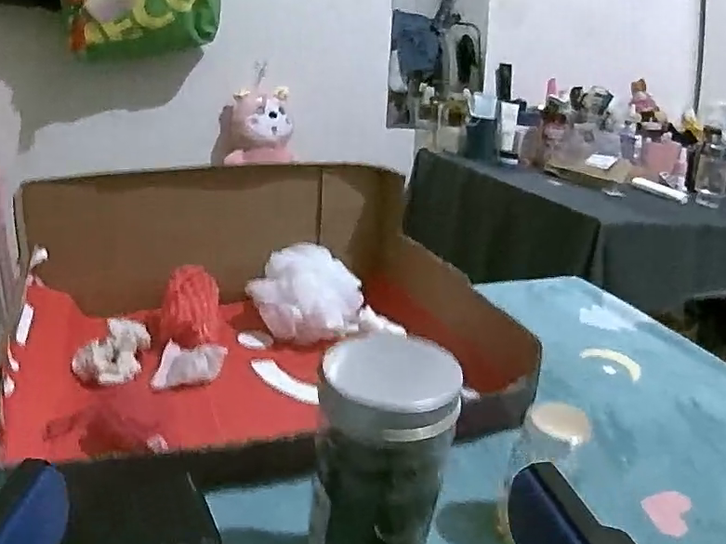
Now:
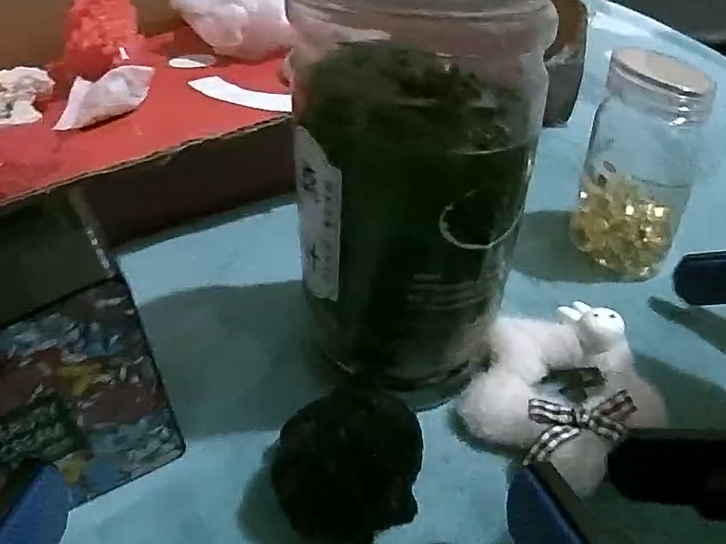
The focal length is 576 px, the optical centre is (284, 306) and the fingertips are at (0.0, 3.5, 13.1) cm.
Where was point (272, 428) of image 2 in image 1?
out of view
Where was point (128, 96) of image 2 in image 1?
[208, 371]
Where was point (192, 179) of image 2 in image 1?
[251, 457]
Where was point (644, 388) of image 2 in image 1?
out of view
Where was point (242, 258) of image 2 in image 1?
[275, 512]
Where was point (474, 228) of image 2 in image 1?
[394, 532]
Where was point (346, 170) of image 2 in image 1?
[333, 500]
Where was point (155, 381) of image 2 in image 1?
out of view
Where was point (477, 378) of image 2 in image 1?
out of view
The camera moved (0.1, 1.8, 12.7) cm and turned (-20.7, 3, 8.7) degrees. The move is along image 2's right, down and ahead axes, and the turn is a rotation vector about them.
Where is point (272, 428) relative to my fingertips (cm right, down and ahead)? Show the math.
In image 1: out of view, so can't triangulate
Depth ~ 15.7 cm
Right of the camera = (x - centre x) * depth / focal length = (272 - 284) * 15.7 / 576 = -0.3 cm
Down from the camera = (y - centre y) * depth / focal length = (428 - 306) * 15.7 / 576 = 3.3 cm
Offset = (right, down, depth) - fingertips = (-0.3, 3.3, 15.7) - (0.0, 3.5, 13.1) = (-0.3, -0.2, 2.6) cm
Between the fingers? no
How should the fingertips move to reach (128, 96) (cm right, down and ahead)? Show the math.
In image 1: (208, 371)
Lens distortion: too large to triangulate
Depth ~ 29.0 cm
Right of the camera ~ -8.5 cm
Down from the camera ~ -11.4 cm
Offset = (right, down, depth) - fingertips = (-8.5, -11.4, 29.0) - (0.0, 3.5, 13.1) = (-8.5, -14.9, 15.9) cm
Between the fingers? no
